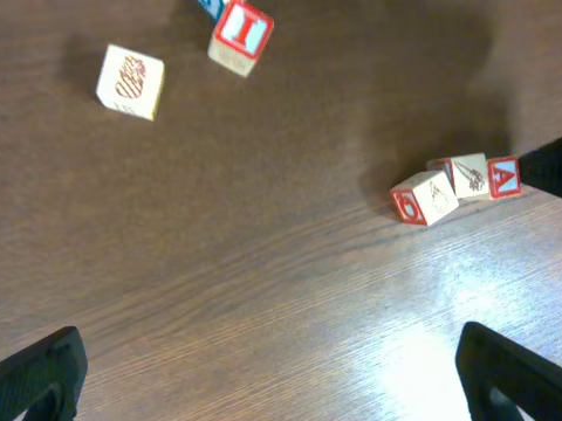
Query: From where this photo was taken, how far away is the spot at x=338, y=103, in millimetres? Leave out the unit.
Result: 284
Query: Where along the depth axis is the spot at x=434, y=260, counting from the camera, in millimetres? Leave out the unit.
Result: 309
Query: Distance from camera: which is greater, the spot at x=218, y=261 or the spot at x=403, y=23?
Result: spot at x=403, y=23
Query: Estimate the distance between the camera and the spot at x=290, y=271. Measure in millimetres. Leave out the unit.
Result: 274
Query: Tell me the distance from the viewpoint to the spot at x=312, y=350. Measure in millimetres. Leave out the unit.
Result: 280
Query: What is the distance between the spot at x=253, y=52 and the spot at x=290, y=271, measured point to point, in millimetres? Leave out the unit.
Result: 150
